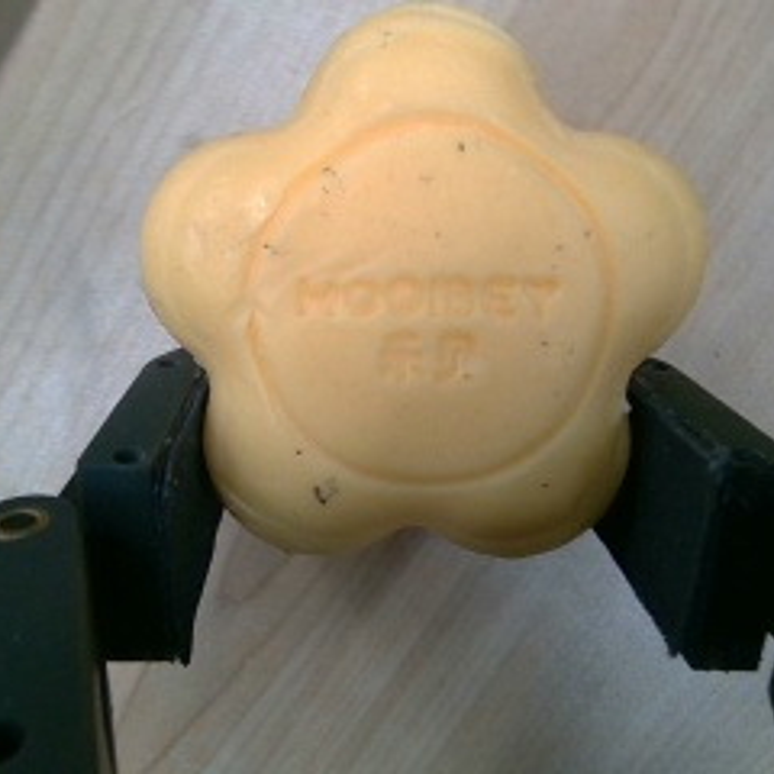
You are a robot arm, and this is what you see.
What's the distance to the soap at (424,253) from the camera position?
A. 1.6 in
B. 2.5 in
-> B.
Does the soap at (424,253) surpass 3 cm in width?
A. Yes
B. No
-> A.
